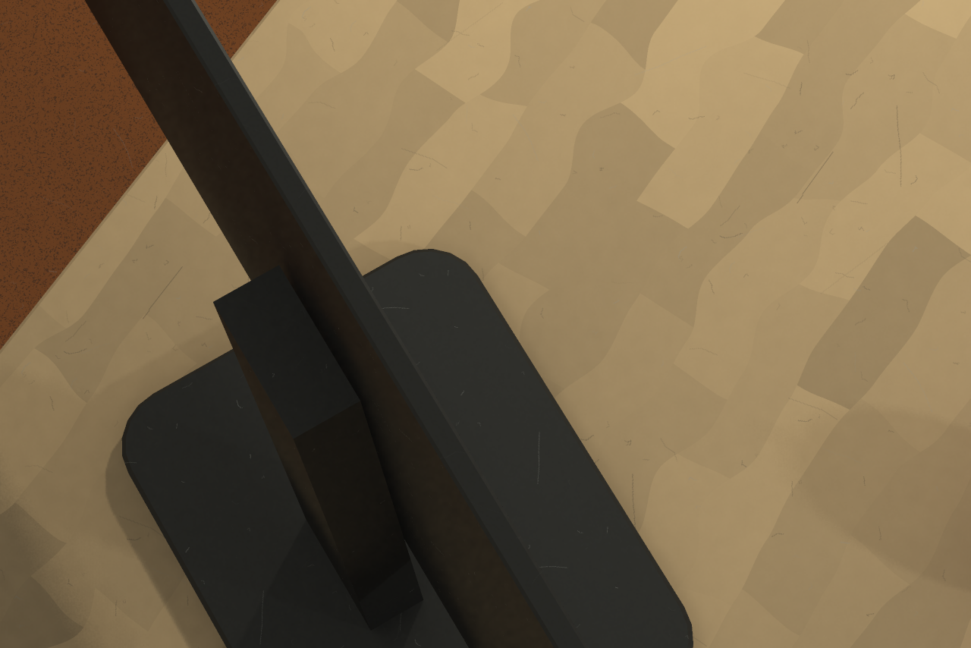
The spot at (225, 623) is at a depth of 1.21 metres.
The spot at (748, 545) is at a depth of 1.22 metres.
The 3D distance between the spot at (748, 545) and the spot at (225, 623) comes to 0.22 metres.
